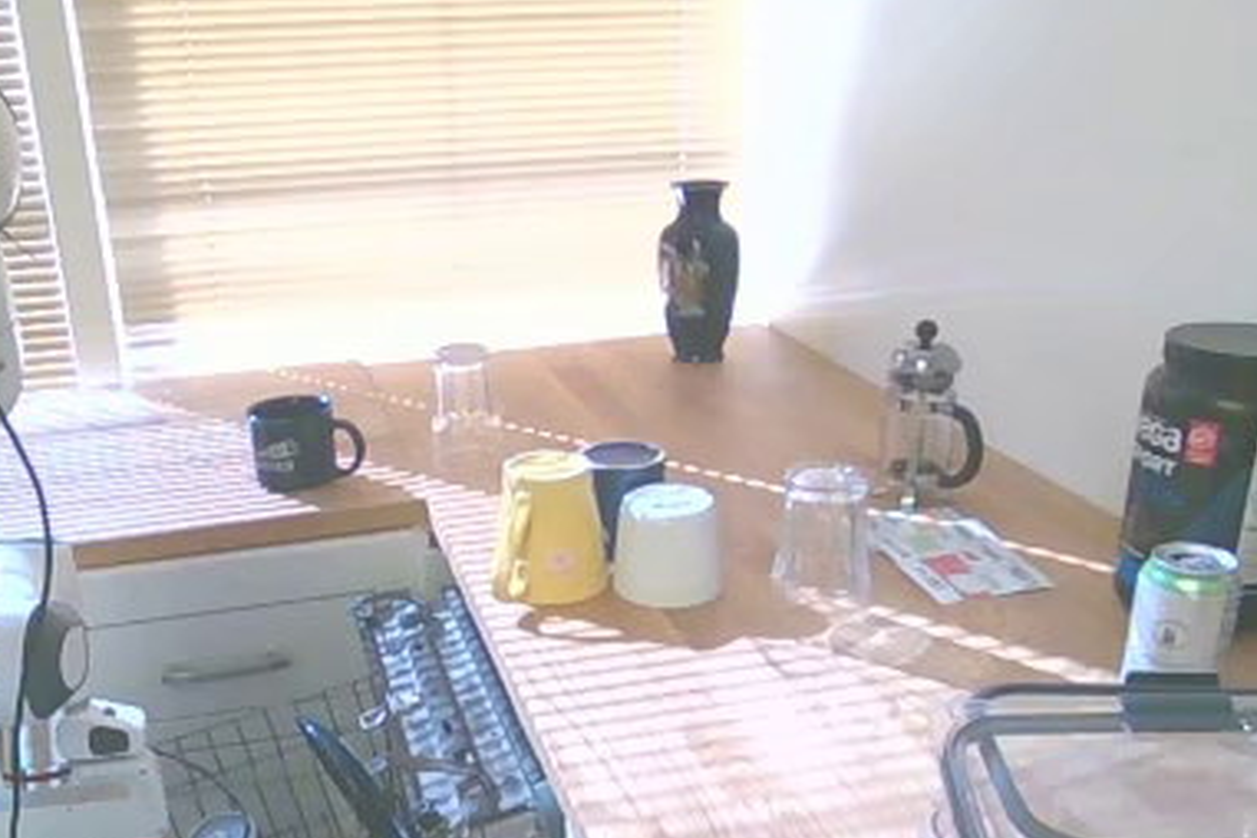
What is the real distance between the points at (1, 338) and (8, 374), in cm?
2.4
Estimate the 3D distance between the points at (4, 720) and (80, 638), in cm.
8.2
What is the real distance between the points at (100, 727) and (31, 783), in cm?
6.9
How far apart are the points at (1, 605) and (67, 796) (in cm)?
20.0
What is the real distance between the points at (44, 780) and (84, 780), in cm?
3.3
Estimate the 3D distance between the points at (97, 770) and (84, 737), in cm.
3.3
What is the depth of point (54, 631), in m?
0.920
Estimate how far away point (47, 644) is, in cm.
91.2
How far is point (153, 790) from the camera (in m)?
1.044
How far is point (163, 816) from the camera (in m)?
1.053
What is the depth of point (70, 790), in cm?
103.8
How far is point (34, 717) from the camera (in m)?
0.926
